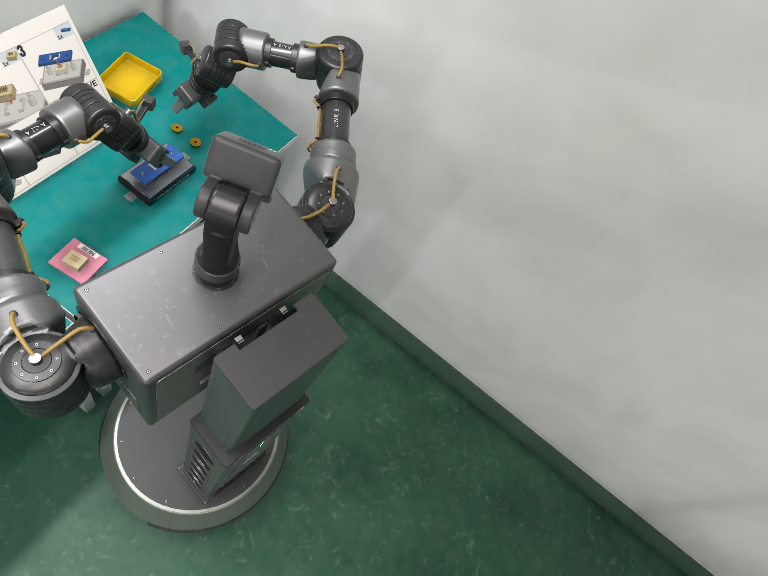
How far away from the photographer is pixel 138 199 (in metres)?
1.358

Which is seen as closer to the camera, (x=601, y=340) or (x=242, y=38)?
(x=242, y=38)

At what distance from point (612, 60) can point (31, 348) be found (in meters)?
1.131

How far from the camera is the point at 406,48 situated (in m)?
1.341

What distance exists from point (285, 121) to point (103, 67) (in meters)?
0.525

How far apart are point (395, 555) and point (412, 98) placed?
5.029 feet

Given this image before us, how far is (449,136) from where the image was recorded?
57.11 inches

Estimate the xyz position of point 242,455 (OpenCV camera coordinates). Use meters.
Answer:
(-0.276, 0.326, 1.076)

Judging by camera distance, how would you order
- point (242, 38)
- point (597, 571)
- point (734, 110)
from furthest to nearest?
point (597, 571) > point (242, 38) > point (734, 110)

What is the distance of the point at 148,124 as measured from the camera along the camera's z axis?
4.781 feet

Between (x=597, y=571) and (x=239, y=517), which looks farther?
(x=597, y=571)

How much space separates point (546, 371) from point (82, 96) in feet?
5.143

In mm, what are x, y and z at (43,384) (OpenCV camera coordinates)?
(-448, 127, 728)

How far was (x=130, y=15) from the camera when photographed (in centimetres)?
160.4

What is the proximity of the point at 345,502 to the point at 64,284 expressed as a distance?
122.5 centimetres

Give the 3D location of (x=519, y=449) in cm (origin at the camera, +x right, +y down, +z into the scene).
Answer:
(56.5, 67.3, 230.2)

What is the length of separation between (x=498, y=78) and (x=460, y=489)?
1537 mm

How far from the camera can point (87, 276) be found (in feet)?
4.038

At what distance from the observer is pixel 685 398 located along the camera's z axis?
163.2 centimetres

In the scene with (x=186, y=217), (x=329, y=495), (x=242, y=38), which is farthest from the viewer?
(x=329, y=495)

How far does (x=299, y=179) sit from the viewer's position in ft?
6.344

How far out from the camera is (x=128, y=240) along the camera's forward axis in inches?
51.41

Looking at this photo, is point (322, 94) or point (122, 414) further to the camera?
point (122, 414)
